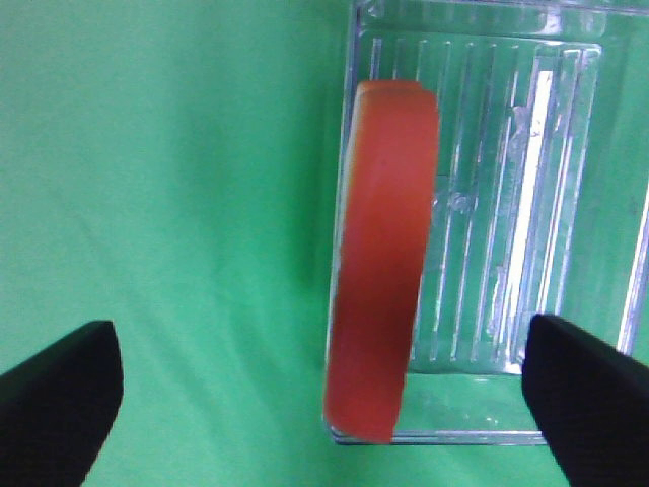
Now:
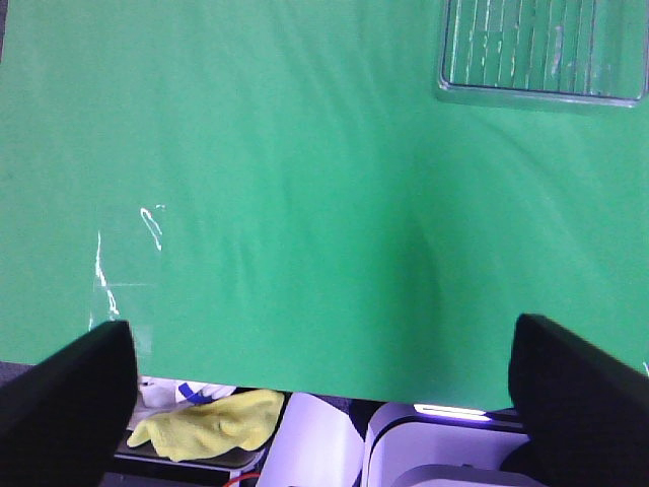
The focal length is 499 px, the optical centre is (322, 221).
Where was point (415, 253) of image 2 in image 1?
out of view
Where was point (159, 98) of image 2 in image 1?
out of view
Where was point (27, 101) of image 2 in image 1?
out of view
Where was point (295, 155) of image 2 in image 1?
[136, 470]
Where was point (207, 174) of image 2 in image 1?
out of view
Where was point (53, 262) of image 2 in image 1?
out of view
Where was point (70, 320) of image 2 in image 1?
out of view
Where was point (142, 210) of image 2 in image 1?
out of view
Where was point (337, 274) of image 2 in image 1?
out of view
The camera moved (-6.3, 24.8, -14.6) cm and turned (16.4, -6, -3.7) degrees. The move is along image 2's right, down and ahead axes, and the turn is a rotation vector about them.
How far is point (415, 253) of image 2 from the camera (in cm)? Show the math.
Match in image 1: out of view, so can't triangulate
Depth by eye ~ 36.8 cm
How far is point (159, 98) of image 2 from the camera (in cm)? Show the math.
Match in image 1: out of view, so can't triangulate
Depth by eye ~ 38.3 cm
